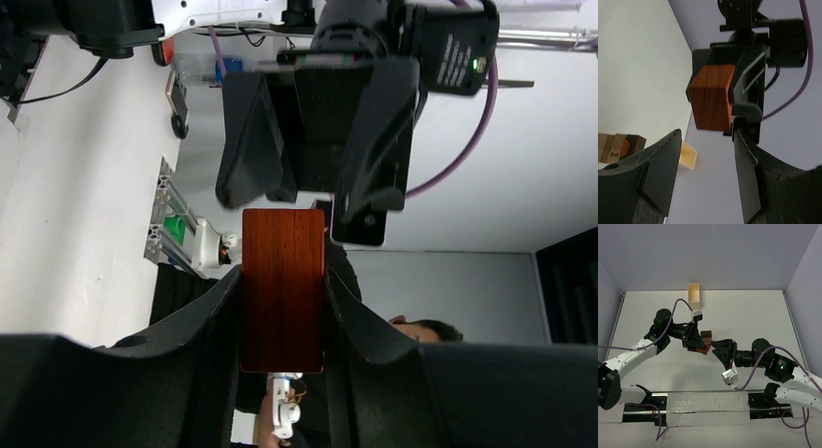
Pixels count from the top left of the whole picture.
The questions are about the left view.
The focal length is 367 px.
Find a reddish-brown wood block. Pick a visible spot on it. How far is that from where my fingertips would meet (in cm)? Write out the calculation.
Where the fingertips would meet: pixel (283, 270), depth ≈ 14.9 cm
Reddish-brown wood block: pixel (282, 289), depth ≈ 12.6 cm
Forward = object depth − fingertip depth = 12.6 − 14.9 = -2.3 cm
Right of the fingertips ≈ 0.1 cm
Down from the fingertips ≈ 0.4 cm
Distance = √(forward² + right² + down²) = √((-2.3)² + 0.1² + 0.4²) = 2.3 cm
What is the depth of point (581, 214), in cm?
200.9
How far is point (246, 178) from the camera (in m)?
0.155
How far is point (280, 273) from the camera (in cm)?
12.7
